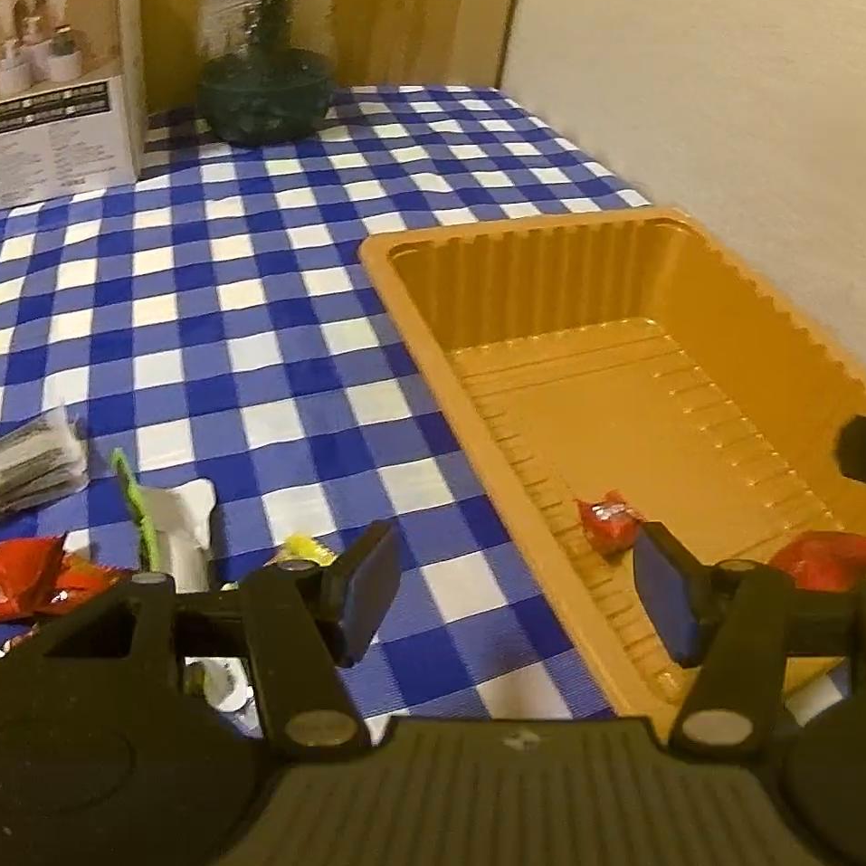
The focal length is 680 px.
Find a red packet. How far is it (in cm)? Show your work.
Pixel: (610, 523)
Edges: (603, 496), (621, 550)
Apparent size = √((621 - 603)² + (550 - 496)²) = 57 px
Real size ≈ 2.5 cm
Distance = focal length × real size / apparent size = 680 × 2.5 / 57 = 29.8 cm
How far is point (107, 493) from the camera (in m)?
0.264
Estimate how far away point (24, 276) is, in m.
0.365
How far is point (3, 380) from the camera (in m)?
0.299
